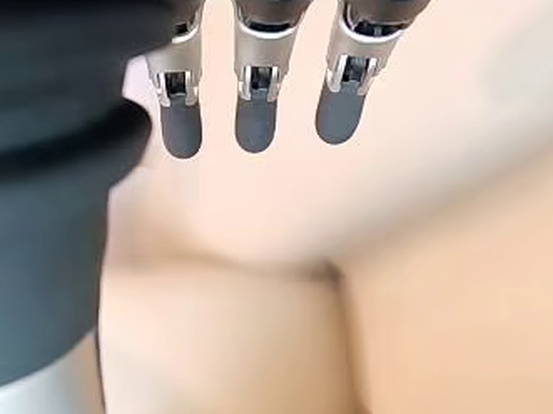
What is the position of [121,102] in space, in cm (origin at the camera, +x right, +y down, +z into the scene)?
(-1.8, -1.2, 5.6)

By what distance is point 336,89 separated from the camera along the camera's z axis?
17.0 cm

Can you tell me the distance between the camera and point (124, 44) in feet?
0.166

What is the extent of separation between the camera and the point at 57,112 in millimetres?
47

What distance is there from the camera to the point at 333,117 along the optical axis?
0.616 feet

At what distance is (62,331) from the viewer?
6.0 cm

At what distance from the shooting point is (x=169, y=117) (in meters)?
0.168

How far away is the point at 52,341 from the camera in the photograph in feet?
0.194

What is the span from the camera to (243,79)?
171 millimetres

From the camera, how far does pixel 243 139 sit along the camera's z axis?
0.696ft
